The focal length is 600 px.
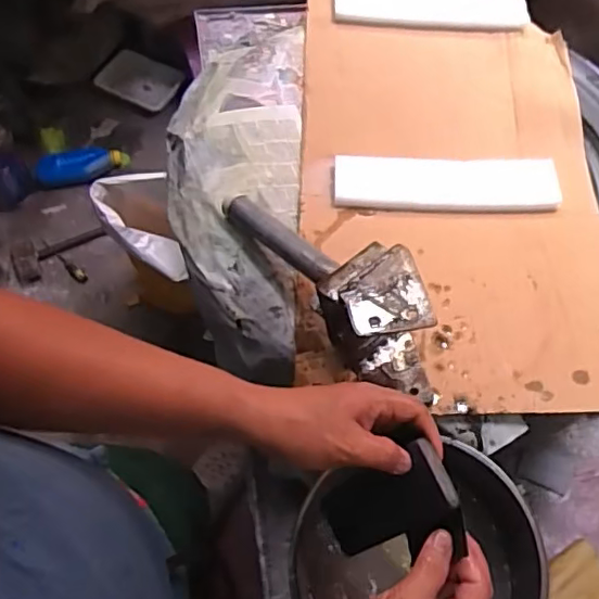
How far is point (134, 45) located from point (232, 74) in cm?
142.1

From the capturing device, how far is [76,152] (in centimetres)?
192.1

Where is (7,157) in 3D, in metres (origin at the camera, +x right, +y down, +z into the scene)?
(-0.842, -0.412, 1.830)

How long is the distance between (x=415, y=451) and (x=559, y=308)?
0.309 metres

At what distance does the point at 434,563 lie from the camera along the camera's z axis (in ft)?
1.442

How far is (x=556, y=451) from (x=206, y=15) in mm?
1037

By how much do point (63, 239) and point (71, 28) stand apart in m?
0.714

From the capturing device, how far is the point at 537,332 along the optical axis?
649 millimetres

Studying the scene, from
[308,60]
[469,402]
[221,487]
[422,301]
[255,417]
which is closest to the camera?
[255,417]

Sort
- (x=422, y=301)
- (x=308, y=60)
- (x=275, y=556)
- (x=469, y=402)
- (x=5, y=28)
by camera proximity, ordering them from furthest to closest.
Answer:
(x=5, y=28) > (x=308, y=60) > (x=275, y=556) > (x=469, y=402) > (x=422, y=301)

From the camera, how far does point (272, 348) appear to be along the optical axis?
2.176ft

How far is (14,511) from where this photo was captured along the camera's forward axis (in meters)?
0.358

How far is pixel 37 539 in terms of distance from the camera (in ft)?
1.195

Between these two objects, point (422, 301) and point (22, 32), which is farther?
point (22, 32)

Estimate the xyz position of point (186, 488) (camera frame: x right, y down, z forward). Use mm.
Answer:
(-250, 423, 1381)

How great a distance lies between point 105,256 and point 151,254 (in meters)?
0.534

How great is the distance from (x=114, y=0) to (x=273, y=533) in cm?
196.8

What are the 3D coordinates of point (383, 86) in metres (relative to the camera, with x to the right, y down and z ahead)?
(0.121, -0.303, 0.846)

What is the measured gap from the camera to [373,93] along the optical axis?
2.757 ft

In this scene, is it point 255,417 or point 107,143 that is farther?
point 107,143

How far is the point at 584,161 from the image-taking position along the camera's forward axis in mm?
789

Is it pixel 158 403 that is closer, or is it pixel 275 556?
pixel 158 403

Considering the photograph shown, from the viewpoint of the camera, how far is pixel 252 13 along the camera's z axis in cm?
123.0
